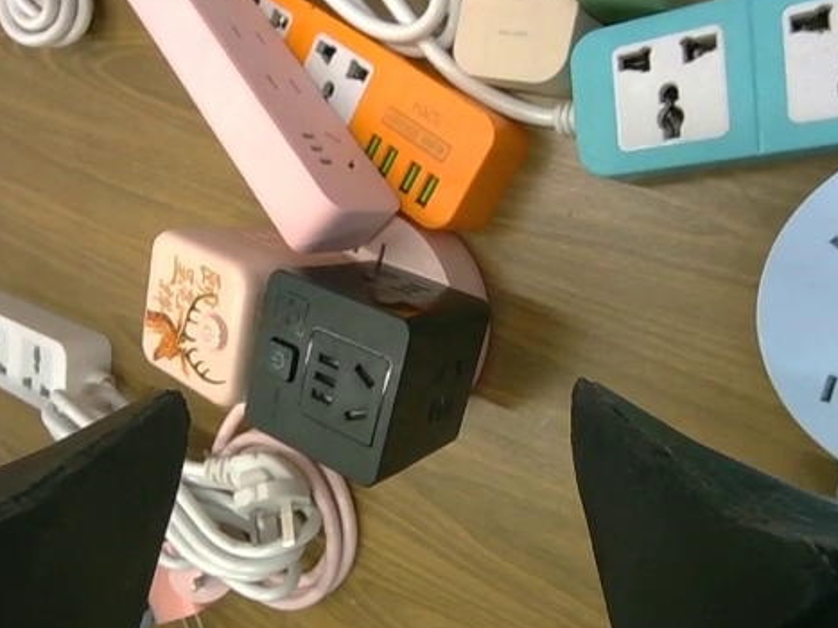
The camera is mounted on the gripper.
Q1. Suppose the pink power strip near 313,178 slid a tiny bit right within the picture. Would its on-screen distance from the white power strip near 26,348 grow?
A1. yes

Q2. Does the white power strip near 26,348 miss out on being the more distant of it and the pink power strip near 313,178 from the lens?
A2. no

Q3. If a visual-servo error is the pink power strip near 313,178's pixel position minus the white power strip near 26,348's, does the x part of that error point left or right?
A3. right

Q4. Rotating the picture 90 degrees counterclockwise, which would sit farther left, the pink power strip near 313,178 or the white power strip near 26,348?
A4. the pink power strip

Q5. If you spun the picture half a turn, which of the white power strip near 26,348 or the pink power strip near 313,178 would sit higher in the frame?
A5. the white power strip

